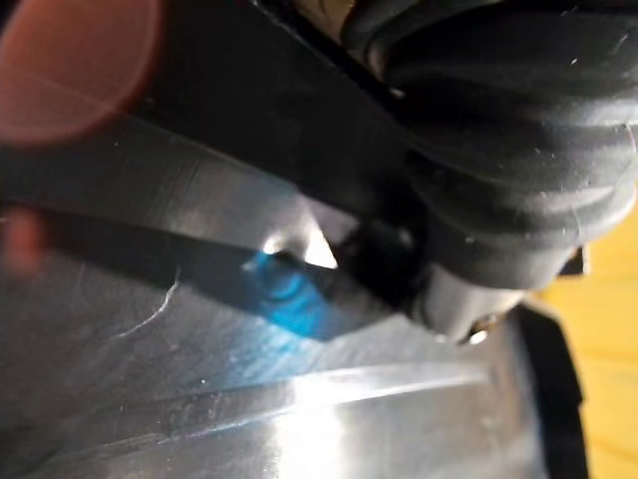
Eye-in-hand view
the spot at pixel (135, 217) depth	8.0 cm
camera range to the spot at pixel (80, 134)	7.5 cm
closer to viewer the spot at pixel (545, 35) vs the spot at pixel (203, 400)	the spot at pixel (545, 35)
